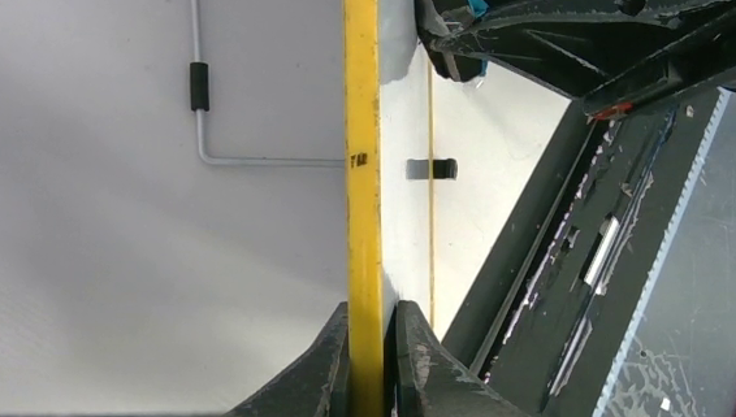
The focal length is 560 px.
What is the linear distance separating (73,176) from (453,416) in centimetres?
27.3

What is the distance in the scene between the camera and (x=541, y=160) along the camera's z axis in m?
0.463

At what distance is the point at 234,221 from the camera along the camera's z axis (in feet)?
1.072

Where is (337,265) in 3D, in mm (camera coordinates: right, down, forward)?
(-19, 36, 355)

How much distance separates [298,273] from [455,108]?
17.1 centimetres

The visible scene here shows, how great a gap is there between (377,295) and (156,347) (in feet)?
0.769

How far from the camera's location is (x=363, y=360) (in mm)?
99

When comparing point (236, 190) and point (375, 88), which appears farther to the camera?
point (236, 190)

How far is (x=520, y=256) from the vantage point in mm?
440

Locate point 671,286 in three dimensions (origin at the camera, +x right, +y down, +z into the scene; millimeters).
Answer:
(286, 74, 515)

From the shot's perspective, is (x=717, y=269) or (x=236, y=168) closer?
(x=236, y=168)

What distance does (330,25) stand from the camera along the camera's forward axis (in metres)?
0.373

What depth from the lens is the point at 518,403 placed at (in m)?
0.410

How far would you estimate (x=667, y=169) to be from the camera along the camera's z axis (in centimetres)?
53.0

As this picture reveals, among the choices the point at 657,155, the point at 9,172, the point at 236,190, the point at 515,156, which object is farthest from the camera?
the point at 657,155

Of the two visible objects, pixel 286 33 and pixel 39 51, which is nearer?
pixel 39 51

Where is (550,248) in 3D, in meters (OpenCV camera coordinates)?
(0.147, 0.033, 0.446)

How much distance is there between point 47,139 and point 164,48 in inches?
3.12

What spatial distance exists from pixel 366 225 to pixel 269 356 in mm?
246

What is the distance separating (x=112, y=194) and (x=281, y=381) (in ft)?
0.791

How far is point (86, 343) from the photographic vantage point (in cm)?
28.3

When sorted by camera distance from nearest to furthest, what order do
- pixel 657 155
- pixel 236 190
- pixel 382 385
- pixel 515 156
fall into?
pixel 382 385 → pixel 236 190 → pixel 515 156 → pixel 657 155

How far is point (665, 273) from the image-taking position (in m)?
0.512
